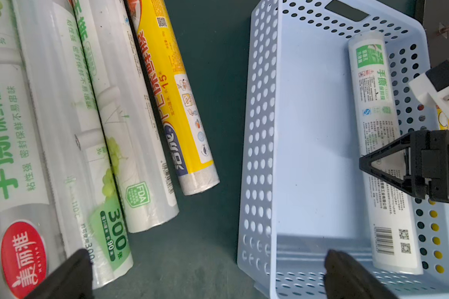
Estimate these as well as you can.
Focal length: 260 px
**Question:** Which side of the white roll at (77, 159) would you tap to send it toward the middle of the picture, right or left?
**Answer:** left

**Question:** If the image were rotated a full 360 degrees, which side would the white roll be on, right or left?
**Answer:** left

